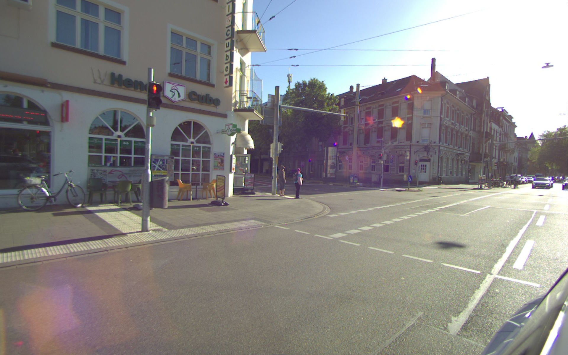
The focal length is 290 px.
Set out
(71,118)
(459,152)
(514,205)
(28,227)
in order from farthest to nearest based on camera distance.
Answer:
(459,152) → (514,205) → (71,118) → (28,227)

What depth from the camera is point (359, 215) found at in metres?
9.81

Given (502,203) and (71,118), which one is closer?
(71,118)

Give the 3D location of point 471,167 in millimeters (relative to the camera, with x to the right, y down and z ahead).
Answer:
(30629, -1037, 47022)

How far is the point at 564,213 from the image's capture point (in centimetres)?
1121

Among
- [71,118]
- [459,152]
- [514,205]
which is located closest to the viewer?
[71,118]

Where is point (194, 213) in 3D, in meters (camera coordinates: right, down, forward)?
(-2.63, 1.17, 8.97)

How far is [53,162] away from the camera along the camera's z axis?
9797 mm

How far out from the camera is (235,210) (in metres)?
9.99

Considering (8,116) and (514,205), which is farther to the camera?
(514,205)

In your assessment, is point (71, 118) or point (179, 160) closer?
point (71, 118)

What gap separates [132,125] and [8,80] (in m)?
5.15

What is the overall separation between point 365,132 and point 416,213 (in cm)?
3562

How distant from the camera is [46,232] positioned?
6.25m

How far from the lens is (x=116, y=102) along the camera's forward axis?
1088 cm

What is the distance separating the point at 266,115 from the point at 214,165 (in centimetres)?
526

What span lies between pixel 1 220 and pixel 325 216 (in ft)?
28.2

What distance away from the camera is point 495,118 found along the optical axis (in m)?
58.4

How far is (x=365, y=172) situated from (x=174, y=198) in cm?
3616

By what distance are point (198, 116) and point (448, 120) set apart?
3513cm

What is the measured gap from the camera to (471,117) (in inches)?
1837

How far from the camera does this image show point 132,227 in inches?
271

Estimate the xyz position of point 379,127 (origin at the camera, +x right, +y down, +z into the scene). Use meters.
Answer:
(14.21, -6.36, 41.91)
